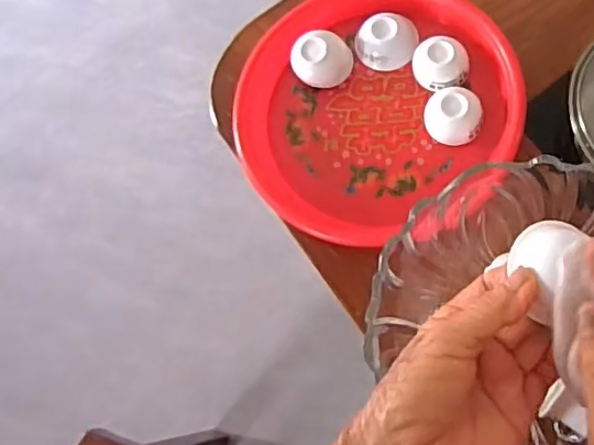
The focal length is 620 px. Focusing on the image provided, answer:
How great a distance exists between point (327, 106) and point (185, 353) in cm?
83.1

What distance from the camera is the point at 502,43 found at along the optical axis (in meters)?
0.529

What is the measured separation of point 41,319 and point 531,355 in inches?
51.34

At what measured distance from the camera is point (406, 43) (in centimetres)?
57.0

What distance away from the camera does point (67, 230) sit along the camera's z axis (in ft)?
4.913

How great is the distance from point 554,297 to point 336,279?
0.295m

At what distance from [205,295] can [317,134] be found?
806 millimetres

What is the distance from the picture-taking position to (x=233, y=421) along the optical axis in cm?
126.5

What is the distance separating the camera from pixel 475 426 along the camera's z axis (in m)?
0.295

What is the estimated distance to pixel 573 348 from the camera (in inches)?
11.14

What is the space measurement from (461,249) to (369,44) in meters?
0.225

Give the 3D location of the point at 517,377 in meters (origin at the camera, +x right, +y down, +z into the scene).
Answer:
(0.112, 0.078, 0.313)

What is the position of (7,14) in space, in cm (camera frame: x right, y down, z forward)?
(-67.6, -52.0, 167.2)

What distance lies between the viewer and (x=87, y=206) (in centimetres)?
150.6

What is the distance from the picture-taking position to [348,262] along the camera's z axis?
0.564 meters

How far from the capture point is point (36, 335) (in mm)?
1467

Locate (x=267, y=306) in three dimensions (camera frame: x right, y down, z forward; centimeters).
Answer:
(-4.0, 15.7, 134.2)
